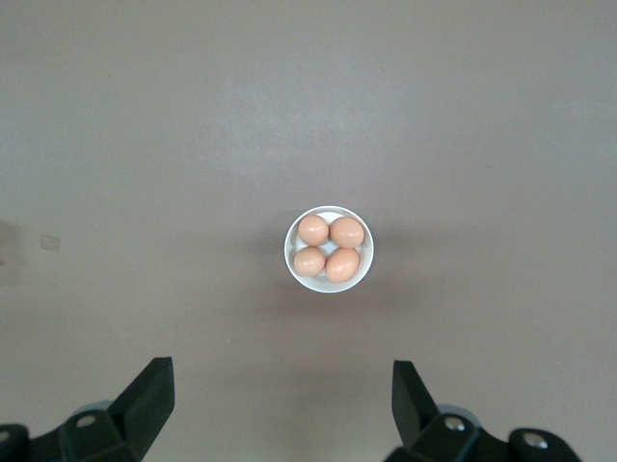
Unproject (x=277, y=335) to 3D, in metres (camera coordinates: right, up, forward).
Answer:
(-0.052, -0.158, 0.572)

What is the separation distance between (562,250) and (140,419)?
0.603m

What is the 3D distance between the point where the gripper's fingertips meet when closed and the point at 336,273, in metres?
0.340

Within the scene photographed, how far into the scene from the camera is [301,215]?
54.2 cm

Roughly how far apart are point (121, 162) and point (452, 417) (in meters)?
0.550

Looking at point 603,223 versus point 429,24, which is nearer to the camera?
point 429,24

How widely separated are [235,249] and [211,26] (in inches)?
12.22

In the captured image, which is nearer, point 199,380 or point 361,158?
point 361,158

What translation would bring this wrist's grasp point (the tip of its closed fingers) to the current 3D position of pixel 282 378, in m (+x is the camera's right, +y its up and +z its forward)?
(-0.033, -0.170, 0.420)

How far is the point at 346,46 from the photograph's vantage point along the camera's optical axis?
50.4 cm

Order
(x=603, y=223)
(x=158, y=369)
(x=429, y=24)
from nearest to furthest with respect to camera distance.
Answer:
(x=158, y=369) → (x=429, y=24) → (x=603, y=223)

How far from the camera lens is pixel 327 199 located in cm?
53.8

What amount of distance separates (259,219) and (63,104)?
0.320m

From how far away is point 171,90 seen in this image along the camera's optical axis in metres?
0.516

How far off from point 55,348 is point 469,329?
25.35 inches

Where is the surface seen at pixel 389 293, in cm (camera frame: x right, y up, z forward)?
(11.8, -9.1, 55.9)

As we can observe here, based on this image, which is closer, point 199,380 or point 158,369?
point 158,369

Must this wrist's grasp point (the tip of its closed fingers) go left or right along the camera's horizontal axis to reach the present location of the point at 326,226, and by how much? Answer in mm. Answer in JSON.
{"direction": "right", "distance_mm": 31}

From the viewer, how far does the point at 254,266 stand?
1.822 ft

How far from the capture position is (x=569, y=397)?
58.2 centimetres

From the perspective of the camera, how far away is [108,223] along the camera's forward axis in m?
0.548

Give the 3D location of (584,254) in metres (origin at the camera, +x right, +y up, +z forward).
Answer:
(0.404, -0.033, 0.546)

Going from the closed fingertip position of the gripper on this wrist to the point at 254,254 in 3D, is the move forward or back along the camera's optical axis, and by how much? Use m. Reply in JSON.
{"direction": "forward", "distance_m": 0.388}

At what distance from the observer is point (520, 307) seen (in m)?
0.560

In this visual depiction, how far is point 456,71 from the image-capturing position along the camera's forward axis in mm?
507

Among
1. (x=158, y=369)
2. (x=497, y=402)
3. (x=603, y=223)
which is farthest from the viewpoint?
(x=497, y=402)

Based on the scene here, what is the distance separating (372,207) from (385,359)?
0.779ft
